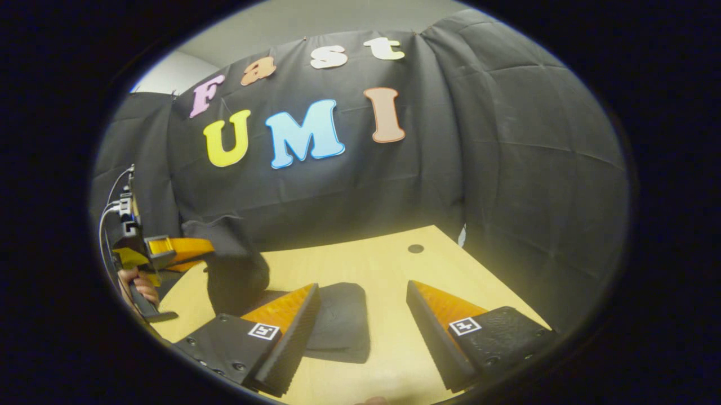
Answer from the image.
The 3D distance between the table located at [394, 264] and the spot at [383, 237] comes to 18.4 cm.
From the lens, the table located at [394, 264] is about 47.5 cm away.
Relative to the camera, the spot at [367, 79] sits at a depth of 60.5 cm.
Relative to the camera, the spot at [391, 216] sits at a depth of 78.5 cm.
